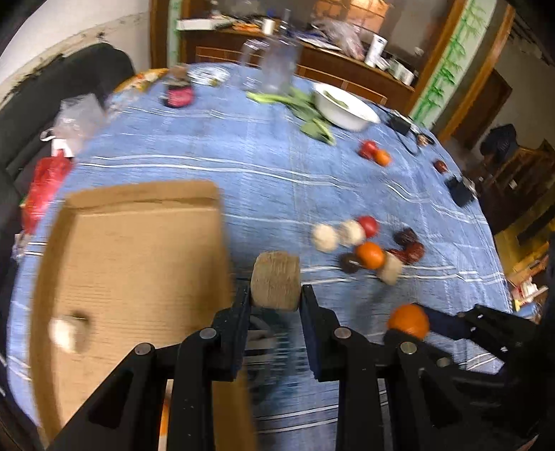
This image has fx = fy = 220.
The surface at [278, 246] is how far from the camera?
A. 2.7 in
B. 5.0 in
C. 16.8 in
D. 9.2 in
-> D.
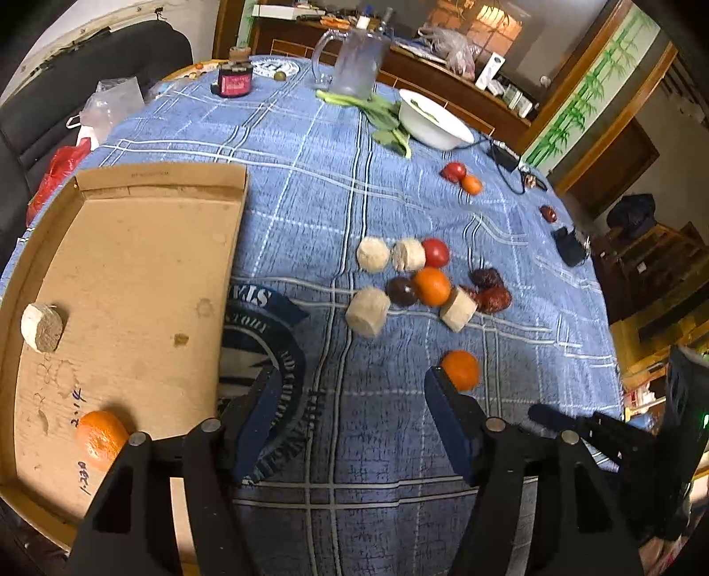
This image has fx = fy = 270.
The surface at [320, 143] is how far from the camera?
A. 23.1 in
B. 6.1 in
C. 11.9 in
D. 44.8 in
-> C.
